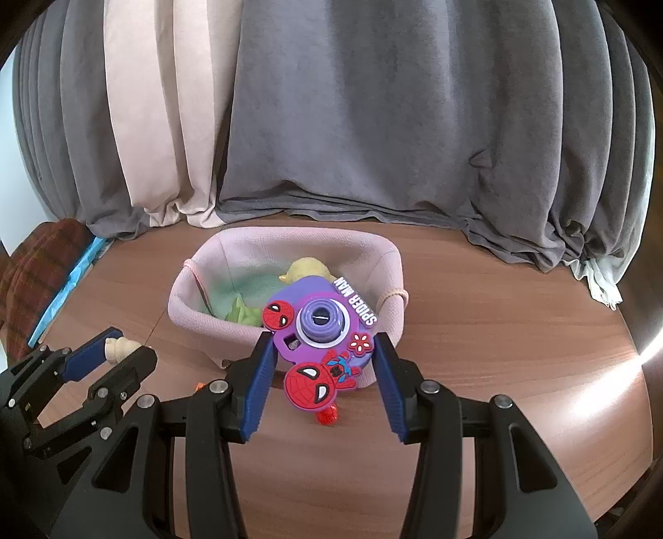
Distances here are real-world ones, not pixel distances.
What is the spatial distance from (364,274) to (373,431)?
174mm

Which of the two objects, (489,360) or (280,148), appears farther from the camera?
(280,148)

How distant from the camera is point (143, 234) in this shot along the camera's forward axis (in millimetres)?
550

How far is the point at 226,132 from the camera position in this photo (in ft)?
1.344

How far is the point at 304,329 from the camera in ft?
0.360

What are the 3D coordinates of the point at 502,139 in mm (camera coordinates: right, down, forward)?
(291, -212, 301)

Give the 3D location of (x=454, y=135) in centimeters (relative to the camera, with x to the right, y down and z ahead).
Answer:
(20.8, -21.4, 32.7)

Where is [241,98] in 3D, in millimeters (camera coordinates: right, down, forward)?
(-132, -271, 322)

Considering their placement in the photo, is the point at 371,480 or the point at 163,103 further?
the point at 163,103

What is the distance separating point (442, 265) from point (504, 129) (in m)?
0.264

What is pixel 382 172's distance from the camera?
45.1 centimetres

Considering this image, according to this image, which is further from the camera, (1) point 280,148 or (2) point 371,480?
(1) point 280,148

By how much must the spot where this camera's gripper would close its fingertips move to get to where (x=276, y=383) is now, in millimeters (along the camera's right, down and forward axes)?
(-58, 96, 143)

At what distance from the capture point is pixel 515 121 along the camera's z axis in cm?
25.3

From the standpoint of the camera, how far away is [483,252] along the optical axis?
425 millimetres

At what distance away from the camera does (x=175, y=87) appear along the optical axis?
314 mm

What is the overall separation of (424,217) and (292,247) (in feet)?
1.065

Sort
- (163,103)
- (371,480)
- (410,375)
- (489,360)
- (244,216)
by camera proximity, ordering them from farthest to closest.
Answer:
(244,216)
(163,103)
(489,360)
(371,480)
(410,375)

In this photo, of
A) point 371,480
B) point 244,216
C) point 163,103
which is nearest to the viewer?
point 371,480

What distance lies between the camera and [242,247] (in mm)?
307

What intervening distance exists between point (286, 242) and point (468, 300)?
0.925 ft

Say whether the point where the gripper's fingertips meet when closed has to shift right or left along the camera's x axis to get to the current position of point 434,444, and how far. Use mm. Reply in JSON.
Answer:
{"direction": "right", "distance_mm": 28}

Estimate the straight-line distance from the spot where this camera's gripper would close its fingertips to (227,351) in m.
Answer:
0.152

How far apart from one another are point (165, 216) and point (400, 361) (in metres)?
0.638

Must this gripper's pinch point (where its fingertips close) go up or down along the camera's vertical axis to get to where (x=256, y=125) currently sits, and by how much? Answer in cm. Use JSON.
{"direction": "up", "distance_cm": 27.1}

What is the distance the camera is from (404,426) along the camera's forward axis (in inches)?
2.53

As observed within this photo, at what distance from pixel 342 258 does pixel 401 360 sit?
8.24 inches
